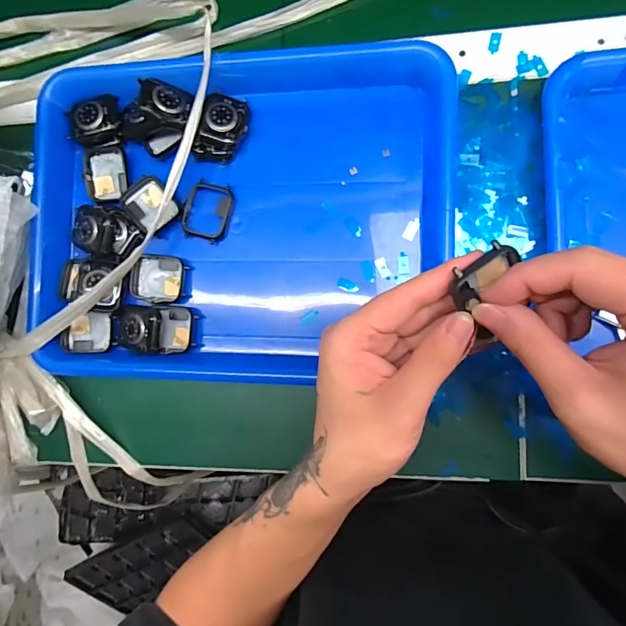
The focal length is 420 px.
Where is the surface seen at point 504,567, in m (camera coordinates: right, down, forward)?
(0.140, 0.187, 0.308)

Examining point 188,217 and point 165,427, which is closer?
point 188,217

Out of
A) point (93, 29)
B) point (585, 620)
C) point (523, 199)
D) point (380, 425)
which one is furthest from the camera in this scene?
point (93, 29)

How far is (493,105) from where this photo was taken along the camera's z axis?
1.044 ft

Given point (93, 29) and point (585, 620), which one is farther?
point (93, 29)

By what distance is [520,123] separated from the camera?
12.43 inches

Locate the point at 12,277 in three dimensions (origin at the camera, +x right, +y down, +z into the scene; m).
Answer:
(-0.244, -0.029, 0.341)

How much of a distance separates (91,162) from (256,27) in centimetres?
17.5

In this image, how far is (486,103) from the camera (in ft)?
1.047

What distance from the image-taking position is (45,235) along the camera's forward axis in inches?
13.55

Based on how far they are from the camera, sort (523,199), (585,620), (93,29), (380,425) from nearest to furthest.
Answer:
(380,425) → (585,620) → (523,199) → (93,29)

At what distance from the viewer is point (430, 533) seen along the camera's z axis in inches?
14.15

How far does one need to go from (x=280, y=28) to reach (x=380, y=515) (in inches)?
16.77

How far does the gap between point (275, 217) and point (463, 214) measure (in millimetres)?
145

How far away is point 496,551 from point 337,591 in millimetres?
132

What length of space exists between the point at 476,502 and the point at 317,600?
181 mm

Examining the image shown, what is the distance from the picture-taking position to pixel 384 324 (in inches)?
8.33

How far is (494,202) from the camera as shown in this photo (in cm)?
31.6

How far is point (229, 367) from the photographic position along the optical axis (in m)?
0.343

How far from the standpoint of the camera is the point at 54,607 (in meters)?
1.040

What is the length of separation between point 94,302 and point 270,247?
145mm

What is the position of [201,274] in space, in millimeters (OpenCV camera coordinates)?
(-93, -32, 349)
